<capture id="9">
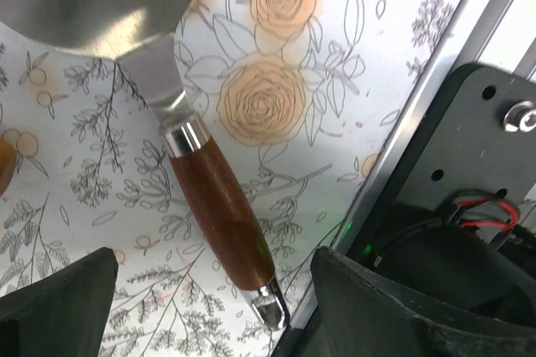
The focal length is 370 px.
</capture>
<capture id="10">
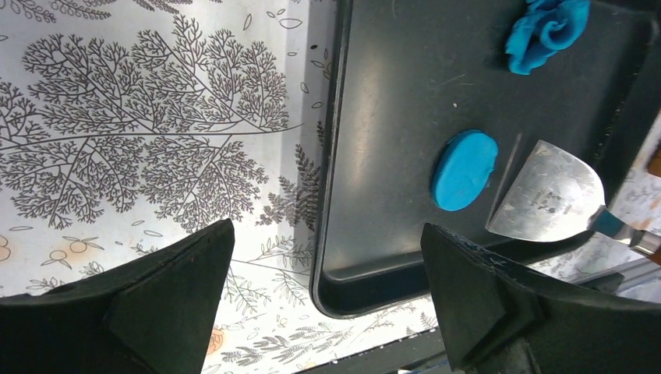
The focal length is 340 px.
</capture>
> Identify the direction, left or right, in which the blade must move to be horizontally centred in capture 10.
Left.
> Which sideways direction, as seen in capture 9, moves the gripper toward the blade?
Left.
